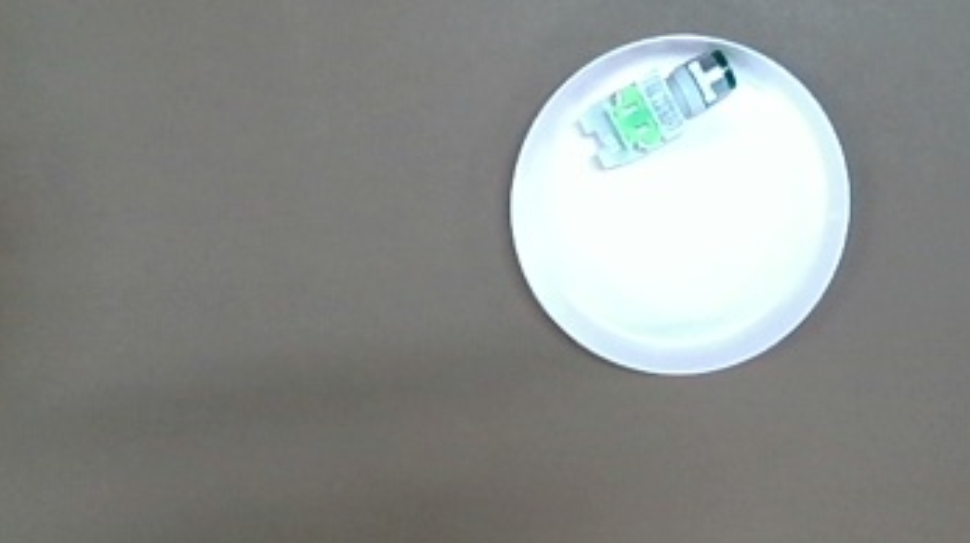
(1) Horizontally speaking, does the white plate seen at (678, 263) need to move left or right to be in the middle of the image?
1. left
2. right
Solution: 1
(2) Is the white plate seen at (678, 263) narrow enough to fit between the fingers when they open to 42 cm?
1. Yes
2. No
Solution: 1
